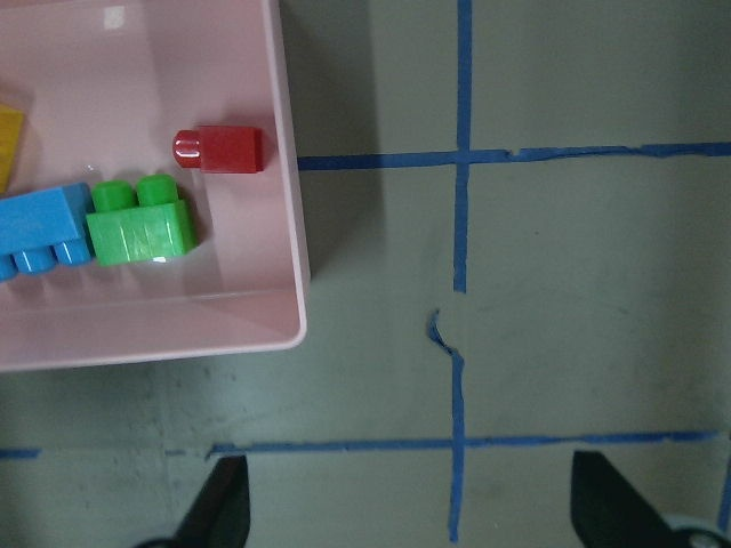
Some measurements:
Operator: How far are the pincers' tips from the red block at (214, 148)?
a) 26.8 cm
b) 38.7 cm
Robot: a
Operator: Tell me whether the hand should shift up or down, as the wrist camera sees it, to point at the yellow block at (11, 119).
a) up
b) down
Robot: a
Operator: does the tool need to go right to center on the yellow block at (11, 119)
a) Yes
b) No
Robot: b
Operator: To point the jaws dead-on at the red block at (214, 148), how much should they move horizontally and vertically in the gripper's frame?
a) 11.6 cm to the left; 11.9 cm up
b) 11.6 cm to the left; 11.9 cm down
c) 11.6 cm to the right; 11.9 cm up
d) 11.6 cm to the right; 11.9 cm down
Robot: a
